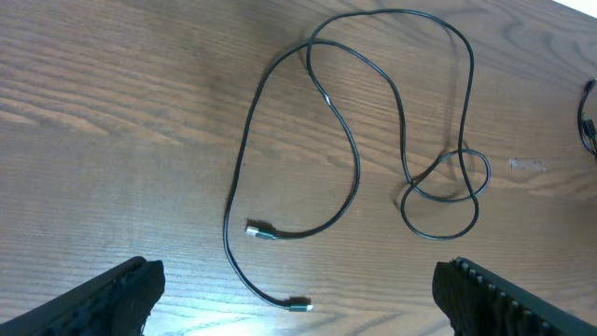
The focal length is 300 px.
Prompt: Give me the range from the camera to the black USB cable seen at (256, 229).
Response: 33.3 cm

